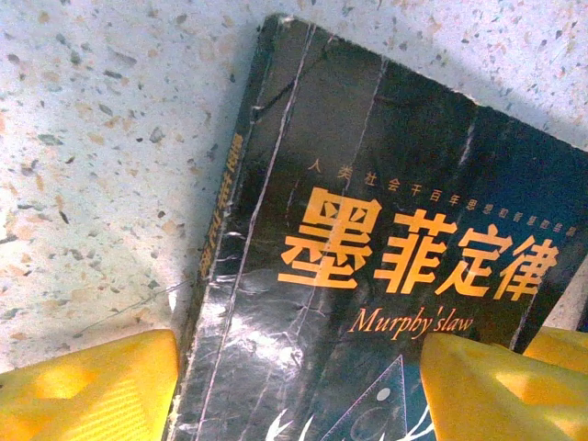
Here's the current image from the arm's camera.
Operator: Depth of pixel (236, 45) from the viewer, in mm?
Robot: 83 mm
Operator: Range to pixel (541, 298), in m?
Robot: 0.15 m
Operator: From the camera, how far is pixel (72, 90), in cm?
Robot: 7 cm
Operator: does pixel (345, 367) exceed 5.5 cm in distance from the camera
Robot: yes
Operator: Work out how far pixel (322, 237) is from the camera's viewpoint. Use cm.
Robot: 9 cm
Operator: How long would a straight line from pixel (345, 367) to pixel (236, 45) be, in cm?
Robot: 10 cm
